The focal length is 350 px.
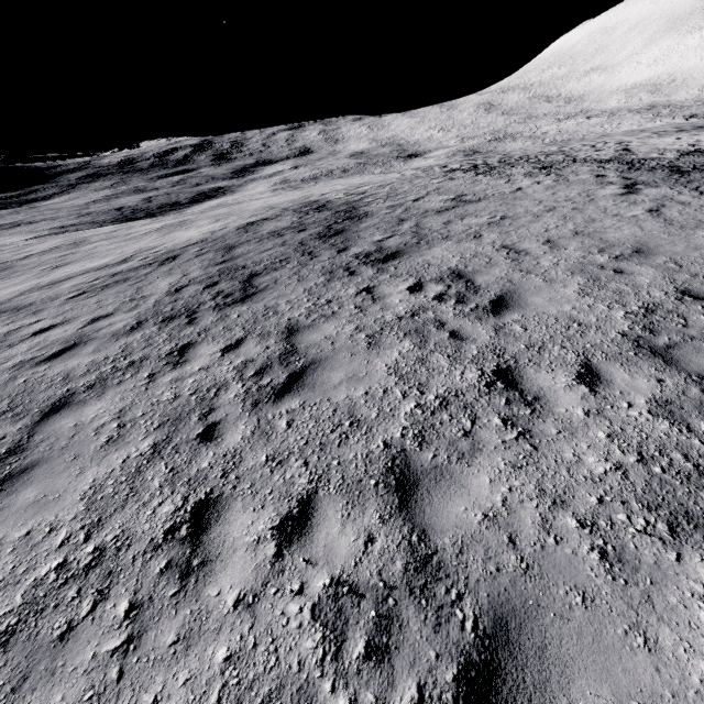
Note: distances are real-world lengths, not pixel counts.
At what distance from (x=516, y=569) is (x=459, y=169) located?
29688 millimetres

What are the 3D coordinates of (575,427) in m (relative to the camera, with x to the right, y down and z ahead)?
(2.53, 0.85, 3.98)

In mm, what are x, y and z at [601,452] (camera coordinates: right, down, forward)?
(2587, 1045, 3654)

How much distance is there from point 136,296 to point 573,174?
65.7ft

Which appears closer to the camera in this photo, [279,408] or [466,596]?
[466,596]

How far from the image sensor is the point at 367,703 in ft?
7.55

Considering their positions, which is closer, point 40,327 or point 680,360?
point 680,360

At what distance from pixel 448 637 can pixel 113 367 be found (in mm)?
6895

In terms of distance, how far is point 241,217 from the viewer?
20.3 metres

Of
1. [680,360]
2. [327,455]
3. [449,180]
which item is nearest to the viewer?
[327,455]

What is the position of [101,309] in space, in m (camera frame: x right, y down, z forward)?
(-6.79, -1.15, 9.55)

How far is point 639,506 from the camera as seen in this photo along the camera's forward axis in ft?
10.3

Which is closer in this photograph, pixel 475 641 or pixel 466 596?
pixel 475 641

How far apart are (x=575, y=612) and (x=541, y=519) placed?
0.71m

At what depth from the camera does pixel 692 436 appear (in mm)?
3674

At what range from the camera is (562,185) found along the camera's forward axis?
50.6 ft

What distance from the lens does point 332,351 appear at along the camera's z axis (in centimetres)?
608

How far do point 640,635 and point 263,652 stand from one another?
265cm

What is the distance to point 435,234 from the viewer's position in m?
11.3

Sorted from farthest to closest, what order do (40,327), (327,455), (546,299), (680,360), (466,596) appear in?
(40,327) > (546,299) > (680,360) > (327,455) > (466,596)

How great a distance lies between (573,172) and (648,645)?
2141cm

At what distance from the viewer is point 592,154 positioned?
76.7 ft

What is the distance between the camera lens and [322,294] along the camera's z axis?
8.34 meters
